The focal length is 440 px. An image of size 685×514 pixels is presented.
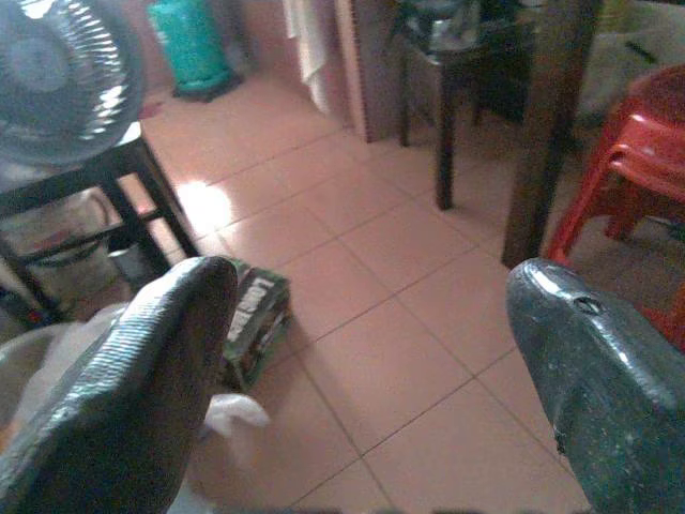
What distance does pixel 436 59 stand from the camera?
1017 mm

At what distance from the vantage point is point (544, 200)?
2.962 feet

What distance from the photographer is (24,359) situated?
0.602 meters

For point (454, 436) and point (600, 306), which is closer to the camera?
point (600, 306)

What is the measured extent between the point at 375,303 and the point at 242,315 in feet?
1.038

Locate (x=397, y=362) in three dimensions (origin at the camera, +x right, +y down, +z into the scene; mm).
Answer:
(107, 223, 921)

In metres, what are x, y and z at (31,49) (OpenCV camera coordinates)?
(-0.368, -0.241, 0.509)

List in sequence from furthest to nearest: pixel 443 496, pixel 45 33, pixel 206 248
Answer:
pixel 206 248
pixel 443 496
pixel 45 33

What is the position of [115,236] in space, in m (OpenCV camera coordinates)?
(-0.559, -0.049, 1.049)

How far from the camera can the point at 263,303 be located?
0.905 m

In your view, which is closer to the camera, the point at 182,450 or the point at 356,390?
the point at 182,450

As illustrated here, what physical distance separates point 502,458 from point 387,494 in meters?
0.212

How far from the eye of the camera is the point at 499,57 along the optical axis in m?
1.021

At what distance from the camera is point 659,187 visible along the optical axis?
0.662 m

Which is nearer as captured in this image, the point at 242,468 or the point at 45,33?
the point at 45,33

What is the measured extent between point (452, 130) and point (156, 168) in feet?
2.784

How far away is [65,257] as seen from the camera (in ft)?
3.385

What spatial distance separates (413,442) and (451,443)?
6.8 centimetres

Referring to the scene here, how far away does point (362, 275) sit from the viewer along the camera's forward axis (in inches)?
43.36

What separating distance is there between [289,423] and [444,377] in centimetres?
32.4

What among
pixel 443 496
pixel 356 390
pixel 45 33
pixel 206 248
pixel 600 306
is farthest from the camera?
pixel 206 248

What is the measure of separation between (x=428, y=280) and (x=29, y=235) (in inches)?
35.95

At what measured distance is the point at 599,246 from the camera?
1.090 meters
